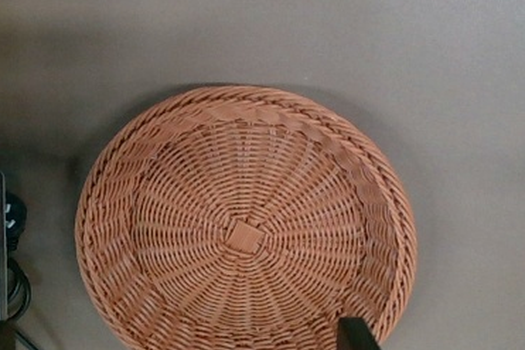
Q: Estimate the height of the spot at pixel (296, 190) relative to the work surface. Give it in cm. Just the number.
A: 1.8
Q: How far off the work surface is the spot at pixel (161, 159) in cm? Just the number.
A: 1.5
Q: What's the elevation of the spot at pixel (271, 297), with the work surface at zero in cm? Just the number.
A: 1.6
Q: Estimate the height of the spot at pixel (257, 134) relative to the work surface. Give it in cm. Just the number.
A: 1.8
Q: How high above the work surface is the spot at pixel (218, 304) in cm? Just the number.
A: 1.6
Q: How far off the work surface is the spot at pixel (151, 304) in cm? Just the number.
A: 2.6
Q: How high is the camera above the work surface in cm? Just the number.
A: 47.6
